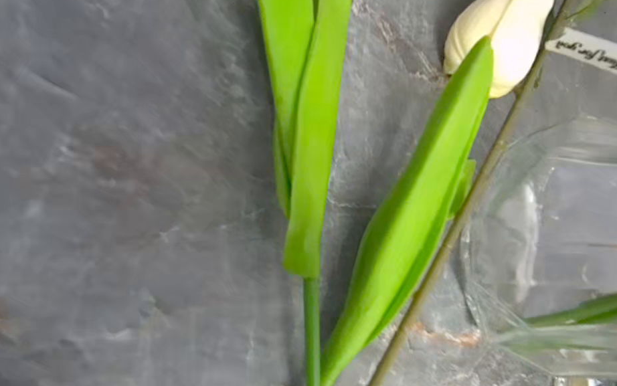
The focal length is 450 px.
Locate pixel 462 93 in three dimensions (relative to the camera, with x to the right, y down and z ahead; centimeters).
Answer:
(4.8, -2.8, 15.0)

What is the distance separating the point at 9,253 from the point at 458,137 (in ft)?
0.429

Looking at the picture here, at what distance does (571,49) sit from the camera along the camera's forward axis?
6.95 inches

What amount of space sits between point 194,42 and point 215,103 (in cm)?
1.5

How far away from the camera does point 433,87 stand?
200mm

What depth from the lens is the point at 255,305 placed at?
136 millimetres

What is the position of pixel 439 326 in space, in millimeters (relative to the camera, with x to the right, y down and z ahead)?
(60, 58, 202)

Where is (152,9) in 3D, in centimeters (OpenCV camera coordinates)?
(-3.9, -4.2, 12.0)

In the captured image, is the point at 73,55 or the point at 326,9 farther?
the point at 326,9

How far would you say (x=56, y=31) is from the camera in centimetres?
10.4

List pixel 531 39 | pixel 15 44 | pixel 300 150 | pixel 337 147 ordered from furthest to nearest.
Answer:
pixel 531 39, pixel 337 147, pixel 300 150, pixel 15 44

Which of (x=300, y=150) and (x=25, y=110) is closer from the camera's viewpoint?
(x=25, y=110)

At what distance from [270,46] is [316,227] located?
0.154 feet

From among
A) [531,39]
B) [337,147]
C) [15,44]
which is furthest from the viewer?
[531,39]

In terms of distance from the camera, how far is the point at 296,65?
0.127 metres

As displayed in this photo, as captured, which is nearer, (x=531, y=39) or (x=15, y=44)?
(x=15, y=44)

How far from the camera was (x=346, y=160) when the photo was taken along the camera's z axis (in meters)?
0.165

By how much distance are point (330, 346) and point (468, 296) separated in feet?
0.301

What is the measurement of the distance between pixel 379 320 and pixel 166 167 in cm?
8.5

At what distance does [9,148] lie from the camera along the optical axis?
0.317 feet

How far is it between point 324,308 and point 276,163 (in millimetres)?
53

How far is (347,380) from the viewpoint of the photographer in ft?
0.532

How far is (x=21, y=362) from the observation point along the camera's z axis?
0.094 meters
